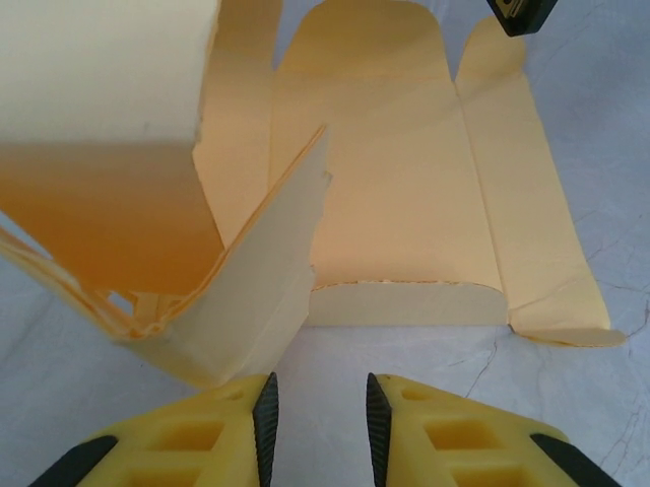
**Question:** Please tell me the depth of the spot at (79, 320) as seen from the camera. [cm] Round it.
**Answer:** ~15 cm

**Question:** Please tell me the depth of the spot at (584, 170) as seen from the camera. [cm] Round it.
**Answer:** ~21 cm

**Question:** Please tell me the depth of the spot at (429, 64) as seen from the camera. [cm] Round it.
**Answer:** ~23 cm

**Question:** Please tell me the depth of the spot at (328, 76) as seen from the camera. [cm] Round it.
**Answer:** ~23 cm

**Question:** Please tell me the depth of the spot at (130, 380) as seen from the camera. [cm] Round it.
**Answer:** ~14 cm

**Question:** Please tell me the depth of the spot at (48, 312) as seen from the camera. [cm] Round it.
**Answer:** ~16 cm

